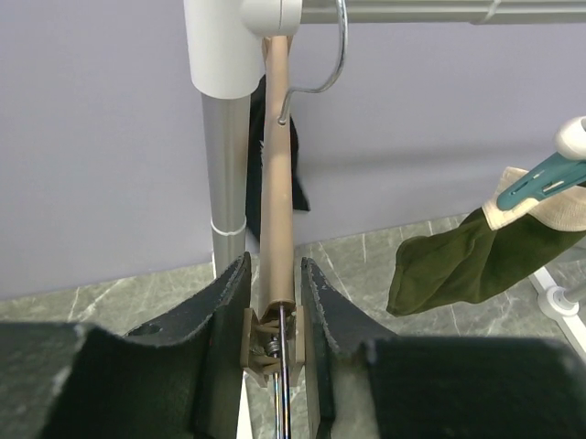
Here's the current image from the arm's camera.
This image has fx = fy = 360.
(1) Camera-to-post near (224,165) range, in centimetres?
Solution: 17.1 cm
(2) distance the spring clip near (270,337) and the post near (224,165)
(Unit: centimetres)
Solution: 8.6 cm
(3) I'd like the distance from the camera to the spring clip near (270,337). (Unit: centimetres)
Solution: 12.4 cm
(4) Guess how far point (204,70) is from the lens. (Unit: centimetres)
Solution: 12.8 cm
